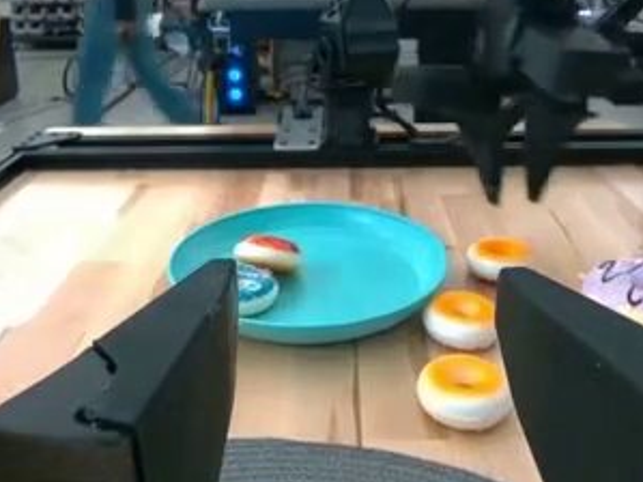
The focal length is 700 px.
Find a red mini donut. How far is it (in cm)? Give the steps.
Pixel: (261, 250)
Opposite edges: (240, 243), (300, 262)
Apparent size = √((300 - 240)² + (262 - 243)²) = 63 px
Physical size ≈ 4.3 cm
Distance from the camera = focal length · physical size / apparent size = 700 · 4.3 / 63 = 47.8 cm
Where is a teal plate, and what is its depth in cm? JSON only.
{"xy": [373, 272], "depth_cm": 48.8}
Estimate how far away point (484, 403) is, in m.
0.346
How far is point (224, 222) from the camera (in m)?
0.529
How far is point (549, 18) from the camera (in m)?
0.453
